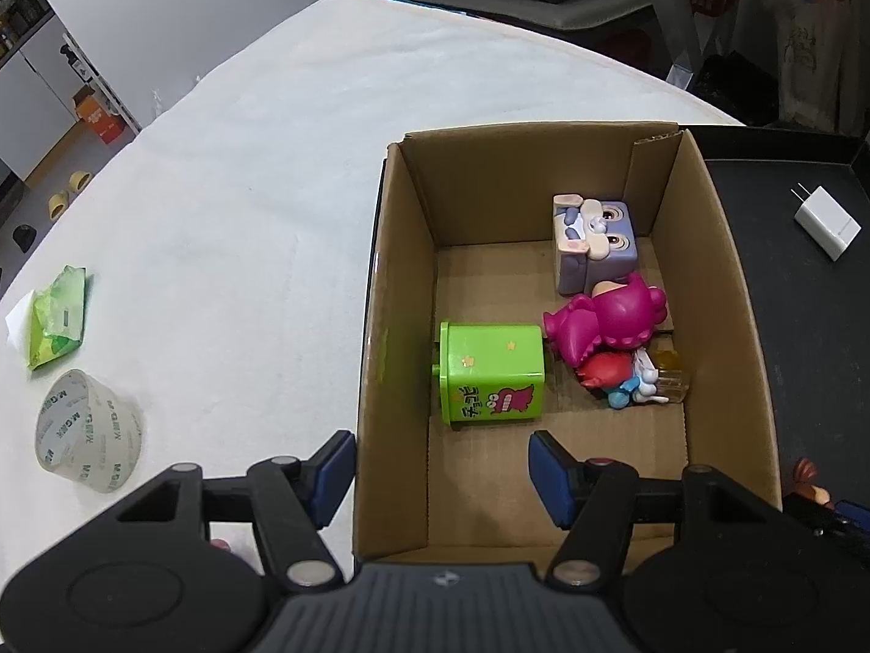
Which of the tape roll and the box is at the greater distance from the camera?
the tape roll
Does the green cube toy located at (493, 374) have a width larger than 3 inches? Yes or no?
no
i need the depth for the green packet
13.5 inches
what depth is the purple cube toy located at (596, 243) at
8.9 inches
